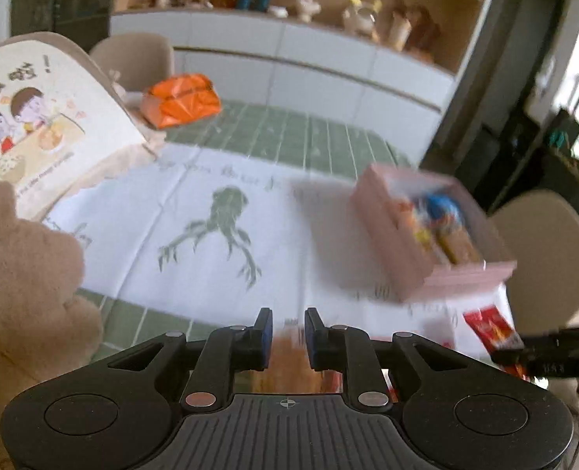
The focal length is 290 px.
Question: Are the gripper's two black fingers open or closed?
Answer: open

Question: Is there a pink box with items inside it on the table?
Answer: Yes, there is a pink box with packaged items inside it.

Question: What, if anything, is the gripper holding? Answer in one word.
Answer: nothing

Question: What distance separates the spot @ (325,139) from the camera? (in mm) Just the number.
Answer: 581

